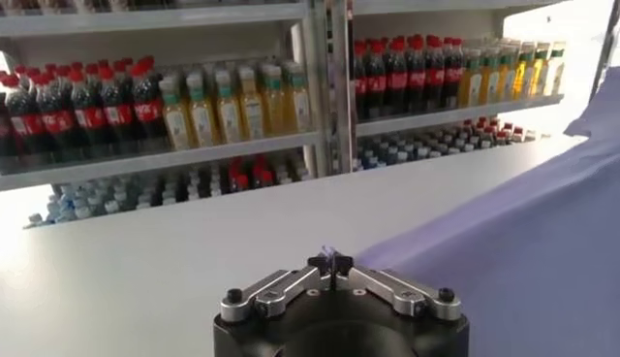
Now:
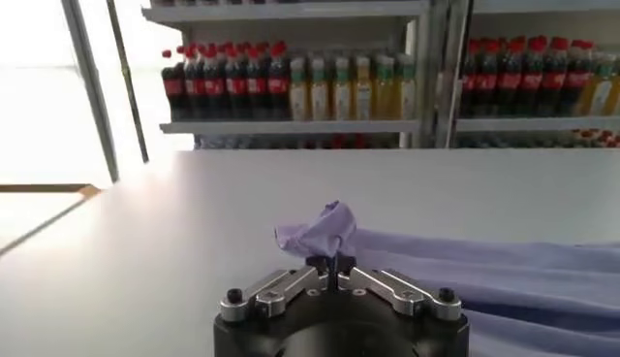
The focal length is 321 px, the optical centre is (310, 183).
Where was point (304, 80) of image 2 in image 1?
[180, 101]
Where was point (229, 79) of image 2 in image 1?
[78, 109]
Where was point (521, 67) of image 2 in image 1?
[406, 66]
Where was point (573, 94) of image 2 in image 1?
[453, 88]
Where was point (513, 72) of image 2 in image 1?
[400, 71]
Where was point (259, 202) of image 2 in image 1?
[87, 331]
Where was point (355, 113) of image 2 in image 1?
[247, 133]
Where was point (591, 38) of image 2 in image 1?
[457, 35]
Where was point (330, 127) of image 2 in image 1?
[223, 152]
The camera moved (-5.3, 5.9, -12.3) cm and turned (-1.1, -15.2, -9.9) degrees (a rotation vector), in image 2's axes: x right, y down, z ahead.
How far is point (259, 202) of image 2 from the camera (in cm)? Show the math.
Same point in image 1: (87, 331)
Lens distortion: small
Corrected for the turn = (87, 331) rotated by (1.1, 15.2, 9.9) degrees = (179, 276)
Shift in x = 179 − 259 = -80 px
Pixels from centre = 179 − 310 = -131 px
Depth = (focal length × move right − pixels from centre × move ahead) / shift = (321 × (-5.3) − (-131) × (-12.3)) / (-80) = (-1701.3 − 1611.3) / (-80) = -3312.6 / (-80) = 41.4 cm
